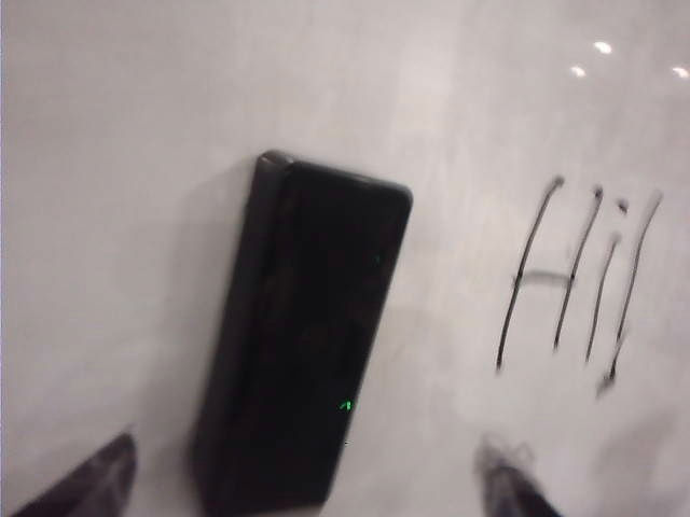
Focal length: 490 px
- offset from gripper axis to the glossy whiteboard at pixel (x=140, y=97): 5.0 centimeters left; 5.3 centimeters up
- the black whiteboard eraser at pixel (x=302, y=334) fingertip range: 5.9 centimeters
- end effector to the glossy whiteboard at pixel (x=140, y=97) axial: 7.5 centimeters
